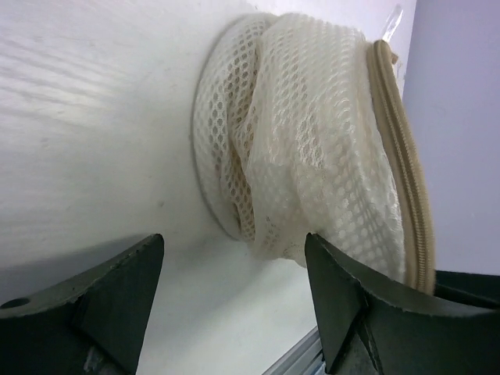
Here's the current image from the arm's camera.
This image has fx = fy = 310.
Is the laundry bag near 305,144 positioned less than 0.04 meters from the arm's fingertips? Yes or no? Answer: No
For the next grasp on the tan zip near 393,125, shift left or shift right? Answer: right
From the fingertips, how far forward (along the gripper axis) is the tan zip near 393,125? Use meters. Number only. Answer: 0.011
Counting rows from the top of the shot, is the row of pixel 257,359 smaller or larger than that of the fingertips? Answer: Larger
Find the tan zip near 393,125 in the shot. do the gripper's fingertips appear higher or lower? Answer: Lower
